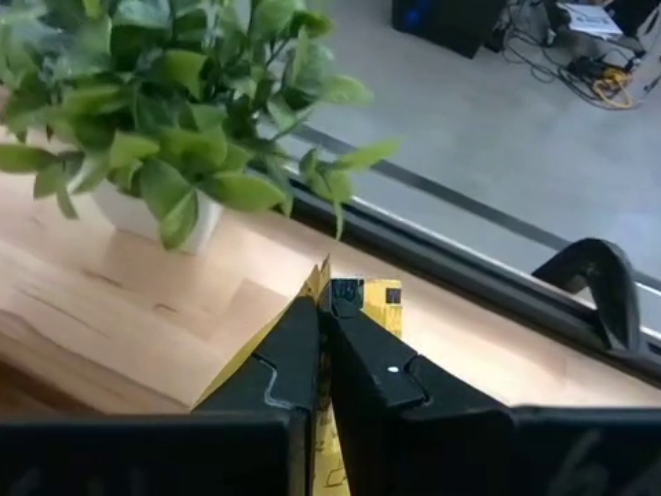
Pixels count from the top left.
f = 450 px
Between the surface at (650, 51) and the surface at (267, 33), the one that comes first in depth is the surface at (267, 33).
The surface at (485, 376) sits deeper in the scene than the surface at (181, 148), by 11.1cm.
In camera coordinates, the surface at (332, 228) has a depth of 27.9cm.
The range from the camera to the surface at (164, 102) is 15.3cm.
The segment joining the surface at (164, 102) and the surface at (219, 223) has a length of 11.5cm.
Seen from the camera, the surface at (219, 223) lies at a depth of 26.2cm.
